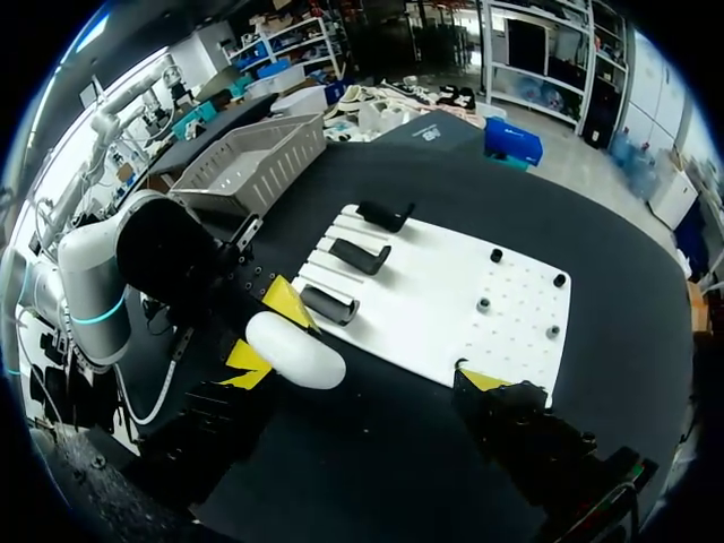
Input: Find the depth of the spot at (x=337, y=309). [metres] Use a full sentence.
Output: In camera coordinates, the spot at (x=337, y=309) has a depth of 0.214 m.
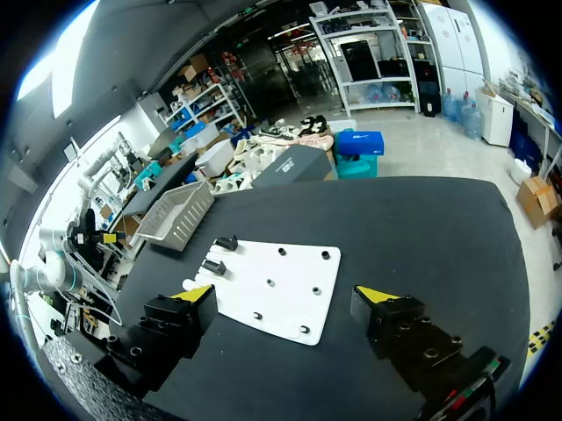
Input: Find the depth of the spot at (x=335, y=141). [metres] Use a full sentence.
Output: In camera coordinates, the spot at (x=335, y=141) has a depth of 1.170 m.
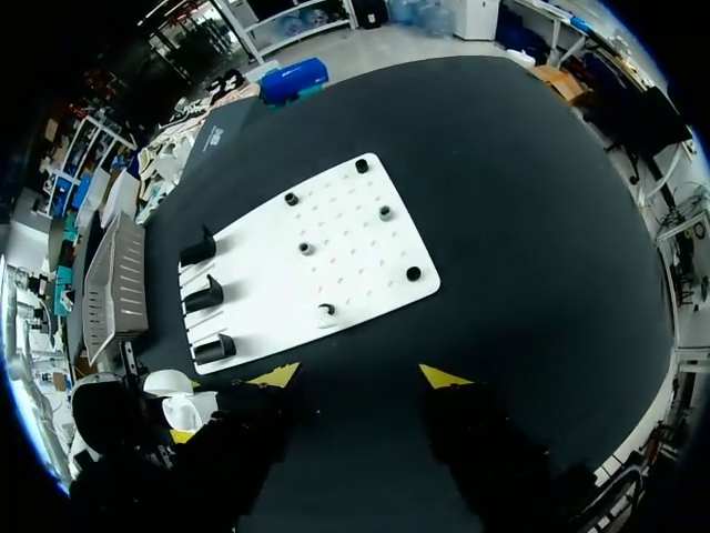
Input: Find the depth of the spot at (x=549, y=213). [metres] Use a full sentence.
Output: In camera coordinates, the spot at (x=549, y=213) has a depth of 0.182 m.
